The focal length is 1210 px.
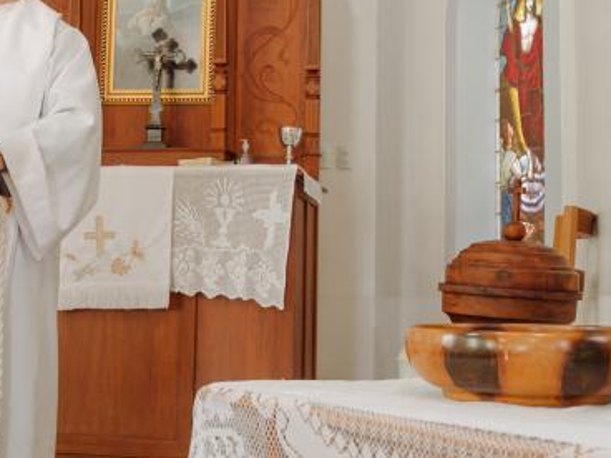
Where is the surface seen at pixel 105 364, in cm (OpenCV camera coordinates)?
(-87, 59, 522)

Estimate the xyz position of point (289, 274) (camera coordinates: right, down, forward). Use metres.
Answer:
(-0.07, 0.19, 5.13)

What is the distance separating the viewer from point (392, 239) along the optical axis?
741cm

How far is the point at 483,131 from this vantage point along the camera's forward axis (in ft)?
22.9

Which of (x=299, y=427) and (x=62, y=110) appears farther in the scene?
(x=62, y=110)

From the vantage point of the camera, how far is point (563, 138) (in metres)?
5.72

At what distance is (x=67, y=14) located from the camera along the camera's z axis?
664cm

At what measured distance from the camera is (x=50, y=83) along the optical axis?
331cm

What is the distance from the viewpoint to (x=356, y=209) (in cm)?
756

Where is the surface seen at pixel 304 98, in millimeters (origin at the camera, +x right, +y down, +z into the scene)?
(-5, -713, 6592)

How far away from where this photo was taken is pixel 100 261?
16.8 feet

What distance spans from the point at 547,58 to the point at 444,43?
110 centimetres

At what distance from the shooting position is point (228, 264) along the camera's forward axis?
201 inches

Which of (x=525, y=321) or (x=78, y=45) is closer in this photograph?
(x=525, y=321)

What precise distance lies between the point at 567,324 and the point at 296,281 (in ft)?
12.4

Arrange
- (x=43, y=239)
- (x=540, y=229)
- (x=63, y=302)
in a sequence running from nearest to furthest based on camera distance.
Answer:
(x=43, y=239) → (x=63, y=302) → (x=540, y=229)

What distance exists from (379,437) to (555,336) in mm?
217

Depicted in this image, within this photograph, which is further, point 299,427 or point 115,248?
point 115,248

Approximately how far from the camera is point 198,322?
5198 mm

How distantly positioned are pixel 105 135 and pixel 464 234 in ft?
6.82

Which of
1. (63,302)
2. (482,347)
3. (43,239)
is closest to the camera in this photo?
(482,347)

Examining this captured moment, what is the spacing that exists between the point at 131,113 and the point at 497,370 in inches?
218

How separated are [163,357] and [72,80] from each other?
2147 millimetres
